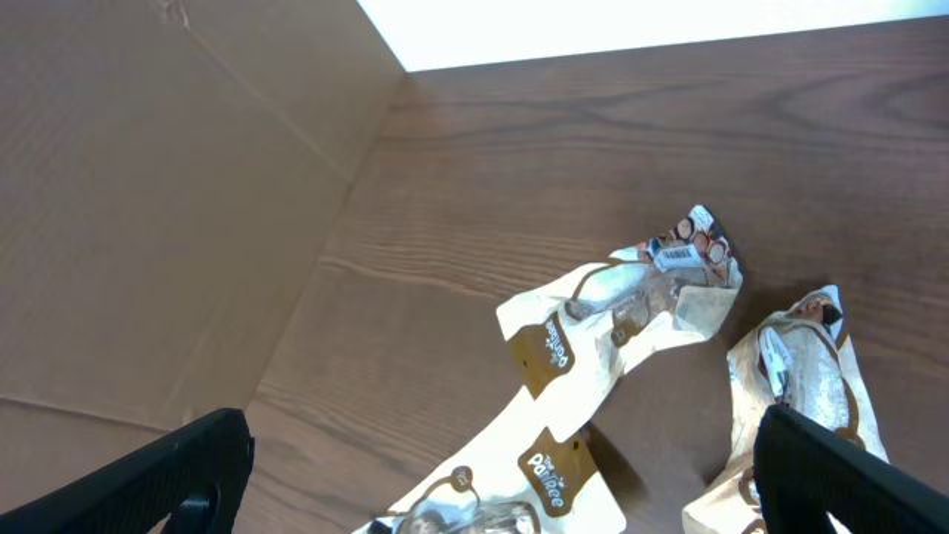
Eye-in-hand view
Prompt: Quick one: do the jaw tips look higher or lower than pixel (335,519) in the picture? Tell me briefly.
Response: In the picture, the jaw tips appear higher than pixel (335,519).

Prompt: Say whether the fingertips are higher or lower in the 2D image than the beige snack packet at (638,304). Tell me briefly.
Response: In the 2D image, the fingertips appear lower than the beige snack packet at (638,304).

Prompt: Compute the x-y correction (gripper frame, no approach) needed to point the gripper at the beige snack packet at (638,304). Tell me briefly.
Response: Move 13.8 centimetres right and 13.9 centimetres down.

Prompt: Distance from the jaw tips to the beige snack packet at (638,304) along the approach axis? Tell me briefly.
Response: 28.8 centimetres or so.

